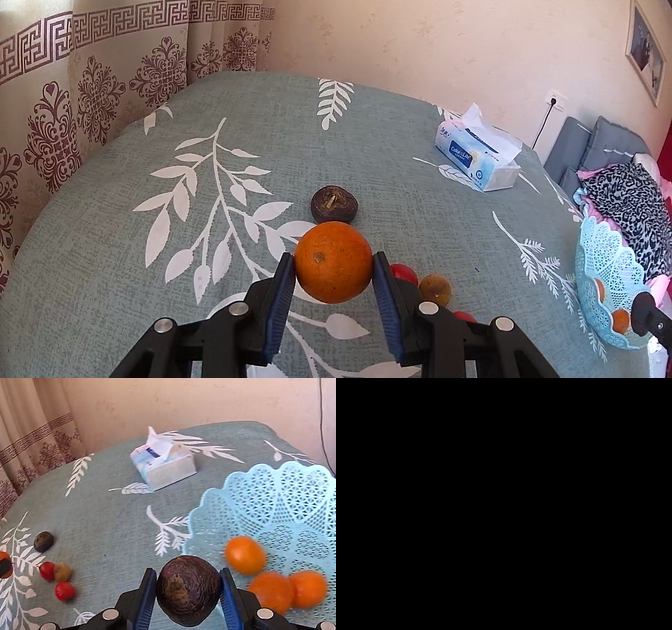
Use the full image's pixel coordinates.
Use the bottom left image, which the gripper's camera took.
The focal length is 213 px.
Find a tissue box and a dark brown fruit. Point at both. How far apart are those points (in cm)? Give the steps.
Tissue box: pixel (162, 465), depth ≈ 35.3 cm
Dark brown fruit: pixel (188, 594), depth ≈ 10.2 cm
Offset across the image ≈ 13.9 cm
Depth offset = 35.3 - 10.2 = 25.1 cm
Straight-line distance = √(offset across the image² + depth offset²) = √(13.9² + 25.1²) = 28.7 cm
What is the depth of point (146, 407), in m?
1.012
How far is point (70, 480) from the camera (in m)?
0.493
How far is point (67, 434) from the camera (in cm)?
96.7
